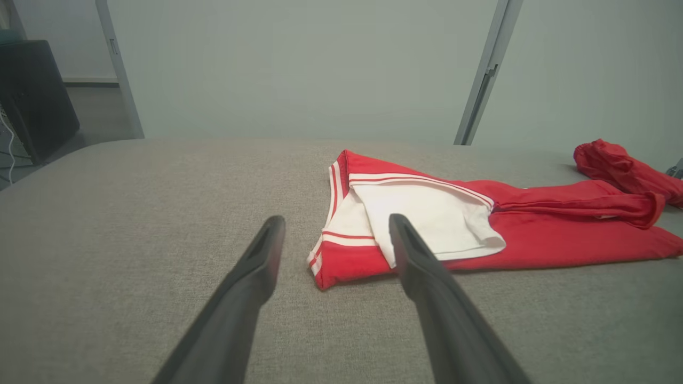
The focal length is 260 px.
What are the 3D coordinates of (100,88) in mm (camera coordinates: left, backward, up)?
(2246, -2325, 1083)

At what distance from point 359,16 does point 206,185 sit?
0.58 metres

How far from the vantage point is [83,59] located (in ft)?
7.08

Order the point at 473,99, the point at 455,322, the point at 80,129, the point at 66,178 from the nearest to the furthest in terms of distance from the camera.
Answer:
the point at 455,322 → the point at 66,178 → the point at 473,99 → the point at 80,129

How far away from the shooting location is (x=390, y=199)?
0.28 metres

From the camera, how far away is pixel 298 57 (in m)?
0.67

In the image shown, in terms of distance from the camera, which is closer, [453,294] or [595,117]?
[453,294]

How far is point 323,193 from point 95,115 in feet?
7.87

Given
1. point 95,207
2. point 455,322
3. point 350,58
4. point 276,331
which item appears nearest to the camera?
point 455,322

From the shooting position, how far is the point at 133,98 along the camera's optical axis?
0.66m

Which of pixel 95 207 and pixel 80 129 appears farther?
pixel 80 129

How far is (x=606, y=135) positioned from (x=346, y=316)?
1258mm

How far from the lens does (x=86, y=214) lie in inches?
10.41

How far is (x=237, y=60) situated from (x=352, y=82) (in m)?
0.30

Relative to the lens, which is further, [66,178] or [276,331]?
[66,178]

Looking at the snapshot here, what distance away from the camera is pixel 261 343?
0.596 feet

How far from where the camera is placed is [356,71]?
70.2 centimetres

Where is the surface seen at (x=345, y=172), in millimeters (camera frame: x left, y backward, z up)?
(-5, -324, 40)

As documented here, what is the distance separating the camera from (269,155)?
0.41 meters

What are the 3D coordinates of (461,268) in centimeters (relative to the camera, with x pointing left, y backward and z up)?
(-10.7, -23.2, -5.7)

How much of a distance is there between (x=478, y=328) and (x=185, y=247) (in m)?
0.25

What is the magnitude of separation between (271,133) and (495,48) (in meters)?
0.69

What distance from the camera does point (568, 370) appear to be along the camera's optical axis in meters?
0.19
